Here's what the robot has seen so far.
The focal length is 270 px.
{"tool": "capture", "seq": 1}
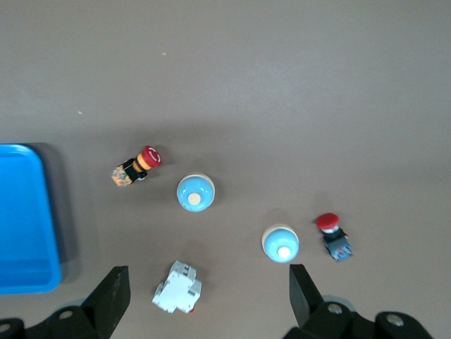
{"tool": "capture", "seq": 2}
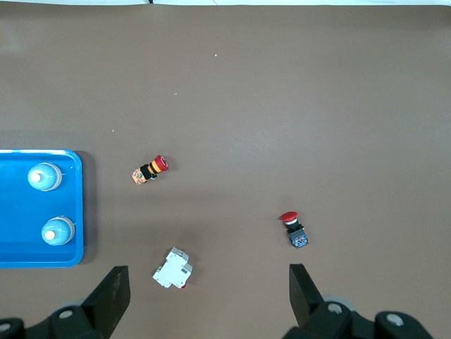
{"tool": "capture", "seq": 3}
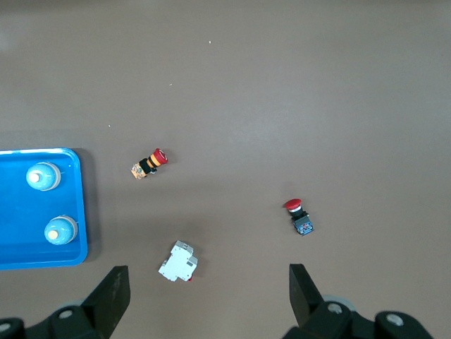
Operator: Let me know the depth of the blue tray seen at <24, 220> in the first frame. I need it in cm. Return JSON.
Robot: {"answer_cm": 48.1}
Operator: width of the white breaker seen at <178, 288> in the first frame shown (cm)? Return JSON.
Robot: {"answer_cm": 6.8}
